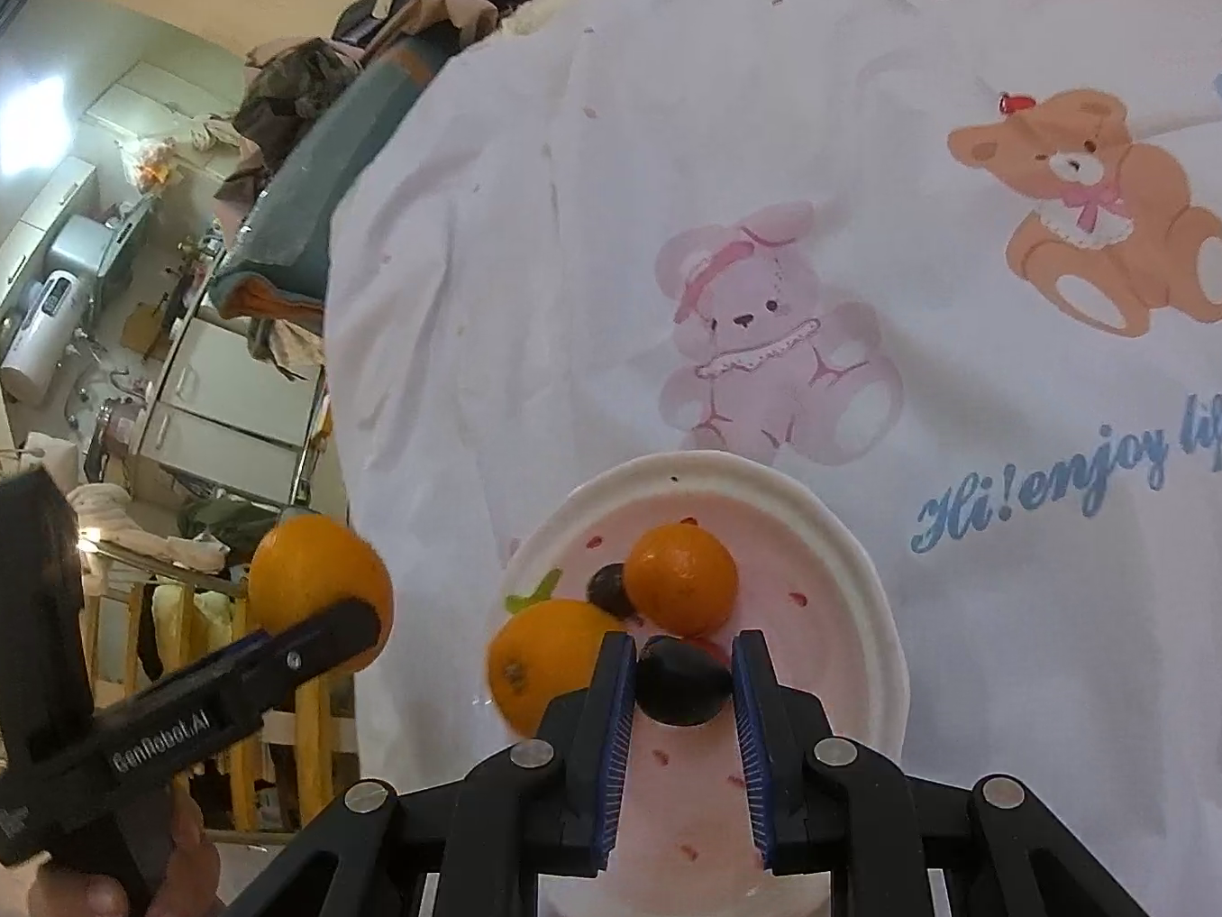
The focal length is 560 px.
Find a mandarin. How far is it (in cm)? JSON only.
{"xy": [680, 578], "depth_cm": 19.5}
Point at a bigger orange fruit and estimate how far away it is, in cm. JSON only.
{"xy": [549, 661], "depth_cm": 19.6}
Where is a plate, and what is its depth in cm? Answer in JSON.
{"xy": [873, 629], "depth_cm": 16.3}
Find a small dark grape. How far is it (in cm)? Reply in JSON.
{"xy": [680, 681], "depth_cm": 12.5}
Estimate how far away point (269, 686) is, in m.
0.122
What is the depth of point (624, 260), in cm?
29.2
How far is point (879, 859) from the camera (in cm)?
5.5
